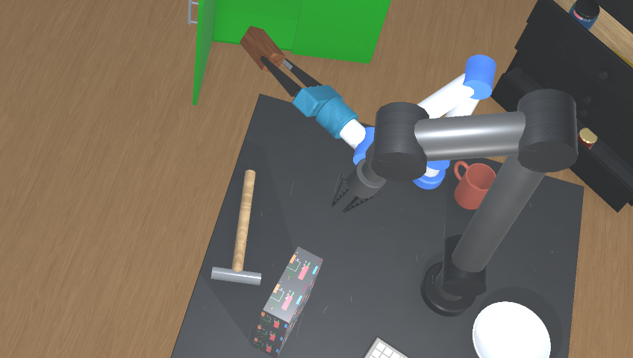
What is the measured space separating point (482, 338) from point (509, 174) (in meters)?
0.582

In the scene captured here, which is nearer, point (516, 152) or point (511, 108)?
point (516, 152)

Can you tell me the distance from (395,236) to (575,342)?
3.715ft

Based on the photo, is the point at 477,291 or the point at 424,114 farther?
the point at 477,291

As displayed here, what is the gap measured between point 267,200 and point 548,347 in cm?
72.3

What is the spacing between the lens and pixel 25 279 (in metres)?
2.806

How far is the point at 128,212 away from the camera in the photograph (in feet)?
9.746

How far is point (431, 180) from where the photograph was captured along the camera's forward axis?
7.253 feet

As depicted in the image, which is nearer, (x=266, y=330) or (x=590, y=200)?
(x=266, y=330)

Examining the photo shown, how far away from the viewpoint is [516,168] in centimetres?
157.6

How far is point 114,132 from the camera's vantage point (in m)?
3.113

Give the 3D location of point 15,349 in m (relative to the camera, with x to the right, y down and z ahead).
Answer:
(-0.894, 0.506, 2.695)

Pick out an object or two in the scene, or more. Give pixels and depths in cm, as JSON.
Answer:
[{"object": "block", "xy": [261, 47], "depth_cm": 198.5}, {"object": "mug", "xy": [475, 178], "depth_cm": 223.8}]

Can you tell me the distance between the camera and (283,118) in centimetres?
227.8

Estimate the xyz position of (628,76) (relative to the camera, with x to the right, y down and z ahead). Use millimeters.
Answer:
(963, -316, 2800)

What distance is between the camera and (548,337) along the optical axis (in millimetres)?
2023

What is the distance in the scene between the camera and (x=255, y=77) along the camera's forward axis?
10.884 ft

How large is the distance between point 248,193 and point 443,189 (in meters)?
0.489
